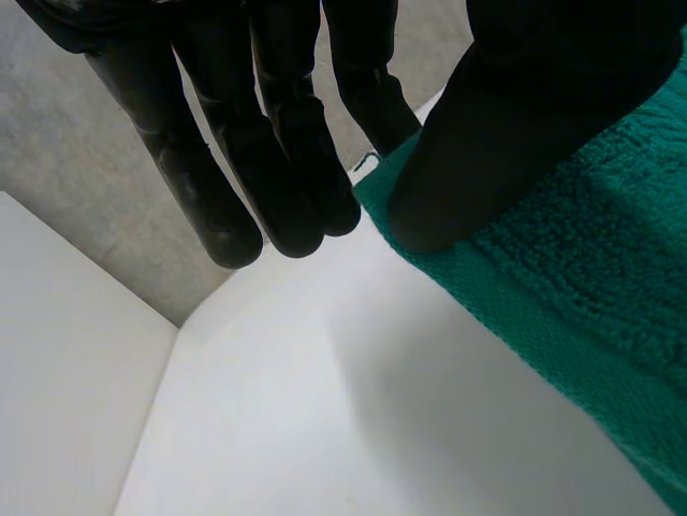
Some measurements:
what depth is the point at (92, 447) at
It's about 359 mm away.
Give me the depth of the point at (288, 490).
The depth is 215 mm.
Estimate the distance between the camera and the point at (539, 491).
Estimated at 137 mm.
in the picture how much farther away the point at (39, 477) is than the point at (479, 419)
140 mm behind.
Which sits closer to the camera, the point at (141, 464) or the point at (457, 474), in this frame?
It's the point at (457, 474).
